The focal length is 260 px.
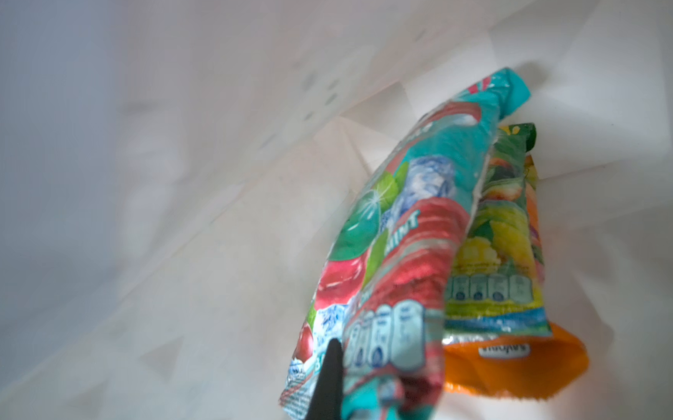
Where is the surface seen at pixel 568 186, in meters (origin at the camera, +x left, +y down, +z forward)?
(-0.160, -0.015, 0.173)

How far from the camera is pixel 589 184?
0.543ft

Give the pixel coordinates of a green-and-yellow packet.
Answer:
[494, 246]

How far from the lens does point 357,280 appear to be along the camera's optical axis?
102mm

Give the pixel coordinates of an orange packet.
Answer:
(519, 370)

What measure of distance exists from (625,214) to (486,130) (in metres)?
0.13

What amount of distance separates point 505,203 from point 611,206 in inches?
3.62

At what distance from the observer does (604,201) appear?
16.0 cm

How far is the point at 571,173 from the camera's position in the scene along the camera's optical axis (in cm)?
17.3

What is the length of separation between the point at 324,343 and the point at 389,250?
45mm

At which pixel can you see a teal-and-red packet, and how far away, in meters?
(399, 255), 0.085 meters

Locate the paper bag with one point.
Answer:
(179,174)

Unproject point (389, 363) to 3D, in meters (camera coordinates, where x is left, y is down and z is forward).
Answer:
(-0.014, 0.039, 0.071)

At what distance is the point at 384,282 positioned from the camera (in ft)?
0.27

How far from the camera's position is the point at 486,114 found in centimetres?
10.9

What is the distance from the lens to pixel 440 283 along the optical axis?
7.8cm

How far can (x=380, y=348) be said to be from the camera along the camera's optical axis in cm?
7.4
